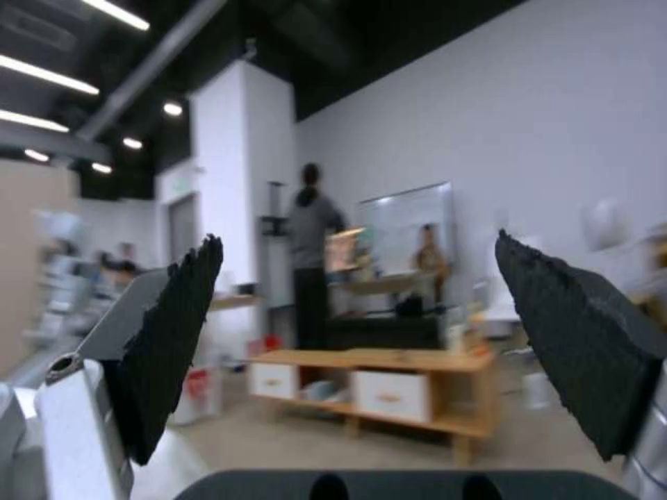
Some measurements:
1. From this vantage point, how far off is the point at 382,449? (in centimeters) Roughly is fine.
194 centimeters
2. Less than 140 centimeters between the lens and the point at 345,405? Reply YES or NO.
NO
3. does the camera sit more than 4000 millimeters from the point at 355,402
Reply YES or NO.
NO
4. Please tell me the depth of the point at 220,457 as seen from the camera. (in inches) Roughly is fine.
85 inches
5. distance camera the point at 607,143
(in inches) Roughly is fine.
147 inches
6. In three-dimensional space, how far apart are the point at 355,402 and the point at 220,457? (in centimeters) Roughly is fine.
90 centimeters
